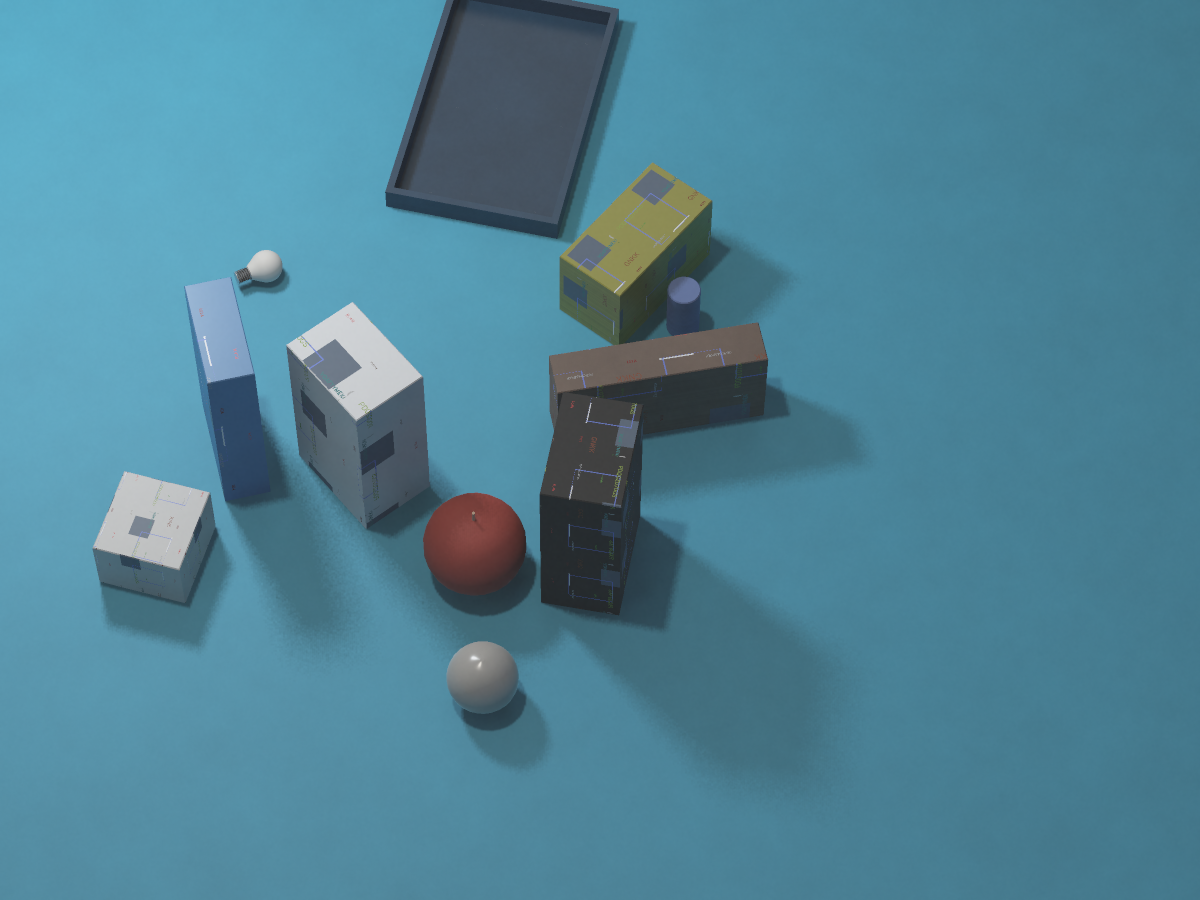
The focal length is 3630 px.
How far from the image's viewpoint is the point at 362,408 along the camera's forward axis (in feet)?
9.228

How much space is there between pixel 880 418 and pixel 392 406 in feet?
1.416

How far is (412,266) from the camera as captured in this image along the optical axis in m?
3.084

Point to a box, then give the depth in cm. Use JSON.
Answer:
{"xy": [590, 503], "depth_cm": 276.7}

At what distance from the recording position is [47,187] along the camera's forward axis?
3125mm

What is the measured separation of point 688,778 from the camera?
2.829 m

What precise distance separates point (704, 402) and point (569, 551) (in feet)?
0.695

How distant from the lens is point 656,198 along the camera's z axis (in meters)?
3.027

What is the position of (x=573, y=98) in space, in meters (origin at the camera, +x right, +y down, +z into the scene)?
(-0.023, -0.307, 3.176)

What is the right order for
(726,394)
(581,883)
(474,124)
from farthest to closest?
(474,124) > (726,394) > (581,883)

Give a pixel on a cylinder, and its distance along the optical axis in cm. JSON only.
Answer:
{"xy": [683, 306], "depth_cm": 300.5}

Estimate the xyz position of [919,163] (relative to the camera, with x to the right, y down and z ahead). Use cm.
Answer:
(27.6, -24.8, 314.5)

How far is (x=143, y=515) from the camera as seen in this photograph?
2.889 metres

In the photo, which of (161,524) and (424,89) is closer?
(161,524)

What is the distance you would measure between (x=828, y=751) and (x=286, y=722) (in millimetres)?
425

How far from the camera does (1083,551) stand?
9.647 ft

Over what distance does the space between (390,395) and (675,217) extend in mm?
335

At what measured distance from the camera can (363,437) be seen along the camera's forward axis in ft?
9.296

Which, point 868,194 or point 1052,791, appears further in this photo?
point 868,194
